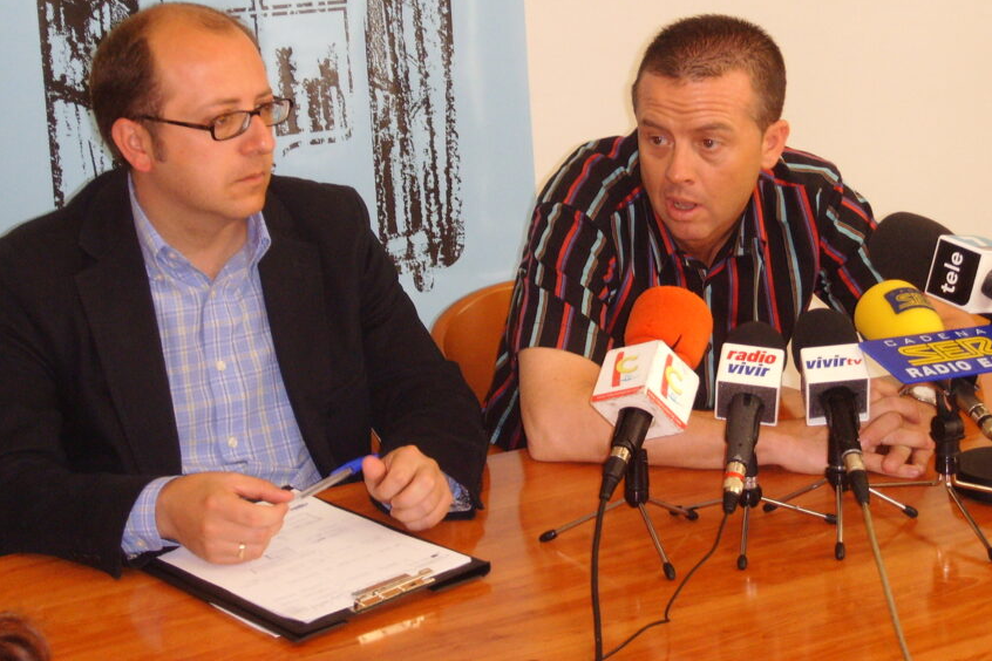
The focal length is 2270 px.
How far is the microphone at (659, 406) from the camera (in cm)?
232.5
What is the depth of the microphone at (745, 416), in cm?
234.5
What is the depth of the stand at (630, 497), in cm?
231.0
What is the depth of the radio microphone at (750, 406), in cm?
234.5
